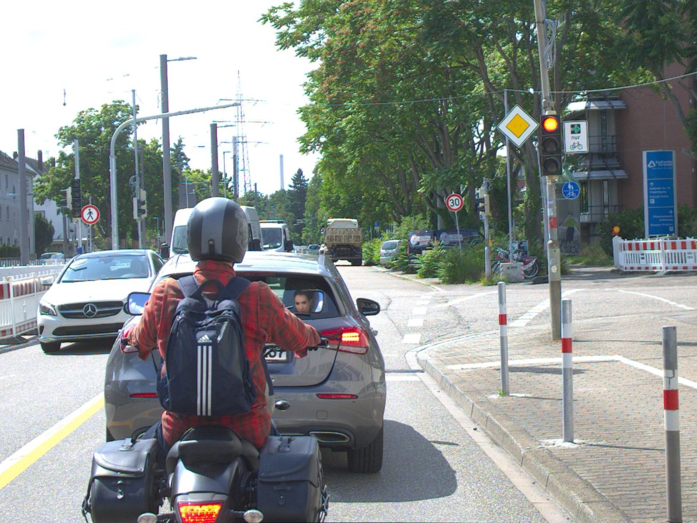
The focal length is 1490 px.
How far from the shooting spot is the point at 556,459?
9.78 meters

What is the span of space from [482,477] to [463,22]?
41856 millimetres

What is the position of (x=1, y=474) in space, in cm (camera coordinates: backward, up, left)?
(-969, -137, 225)

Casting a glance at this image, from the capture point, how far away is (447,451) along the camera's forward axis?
1082cm

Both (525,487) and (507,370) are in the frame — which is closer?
(525,487)

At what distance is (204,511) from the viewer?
16.5 ft

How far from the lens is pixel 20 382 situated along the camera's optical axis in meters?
17.1

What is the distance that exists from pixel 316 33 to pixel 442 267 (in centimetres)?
1576

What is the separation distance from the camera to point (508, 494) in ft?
29.5

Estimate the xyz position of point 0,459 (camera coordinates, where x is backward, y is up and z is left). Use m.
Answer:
(-10.52, -1.39, 2.45)

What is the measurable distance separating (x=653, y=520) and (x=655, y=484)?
3.14 ft

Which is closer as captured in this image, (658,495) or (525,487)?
(658,495)

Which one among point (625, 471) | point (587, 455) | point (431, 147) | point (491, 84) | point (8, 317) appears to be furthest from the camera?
point (431, 147)

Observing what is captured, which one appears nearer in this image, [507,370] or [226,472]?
[226,472]

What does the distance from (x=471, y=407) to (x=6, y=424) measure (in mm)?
4265

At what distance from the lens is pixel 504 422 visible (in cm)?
1169

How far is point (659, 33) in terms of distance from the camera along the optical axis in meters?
48.3

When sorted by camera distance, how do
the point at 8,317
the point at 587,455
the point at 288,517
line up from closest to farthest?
the point at 288,517
the point at 587,455
the point at 8,317

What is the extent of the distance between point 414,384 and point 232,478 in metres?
10.9

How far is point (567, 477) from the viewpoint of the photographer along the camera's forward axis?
8.98 m

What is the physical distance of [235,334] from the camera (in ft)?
17.5

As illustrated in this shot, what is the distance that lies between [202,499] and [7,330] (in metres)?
19.5

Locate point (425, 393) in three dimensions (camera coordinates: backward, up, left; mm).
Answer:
(-15322, -1342, -794)
